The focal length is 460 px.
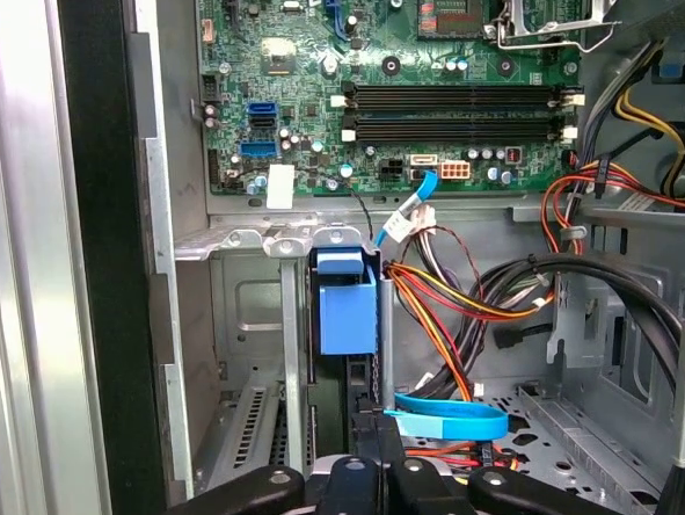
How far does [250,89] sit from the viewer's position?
0.293 meters

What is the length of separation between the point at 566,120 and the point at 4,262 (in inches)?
11.84

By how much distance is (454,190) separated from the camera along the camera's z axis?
31.2cm

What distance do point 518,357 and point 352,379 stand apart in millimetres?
213

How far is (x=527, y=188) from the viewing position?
314 millimetres

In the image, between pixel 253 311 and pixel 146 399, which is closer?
pixel 146 399

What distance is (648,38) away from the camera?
29.0cm

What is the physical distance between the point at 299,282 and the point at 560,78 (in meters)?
0.242

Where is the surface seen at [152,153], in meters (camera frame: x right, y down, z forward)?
(-0.062, -0.034, 0.150)

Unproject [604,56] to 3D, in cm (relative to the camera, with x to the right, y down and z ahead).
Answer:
(18.1, -13.9, 31.3)

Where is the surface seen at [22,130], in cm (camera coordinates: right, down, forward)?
(-9.7, -3.9, 13.8)

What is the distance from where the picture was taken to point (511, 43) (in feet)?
0.973

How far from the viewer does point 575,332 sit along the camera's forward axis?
286 millimetres

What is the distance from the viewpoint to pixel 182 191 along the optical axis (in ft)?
0.840

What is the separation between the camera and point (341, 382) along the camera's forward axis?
0.180 m

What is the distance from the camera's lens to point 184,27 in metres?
0.266

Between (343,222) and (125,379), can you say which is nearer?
(125,379)

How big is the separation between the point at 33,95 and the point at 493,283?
0.248 metres

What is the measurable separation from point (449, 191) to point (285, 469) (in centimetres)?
24.2

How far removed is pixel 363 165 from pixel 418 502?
0.238m

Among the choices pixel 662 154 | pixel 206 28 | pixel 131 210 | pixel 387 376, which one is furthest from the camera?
pixel 662 154

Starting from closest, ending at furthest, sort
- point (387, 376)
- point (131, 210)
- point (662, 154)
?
1. point (131, 210)
2. point (387, 376)
3. point (662, 154)
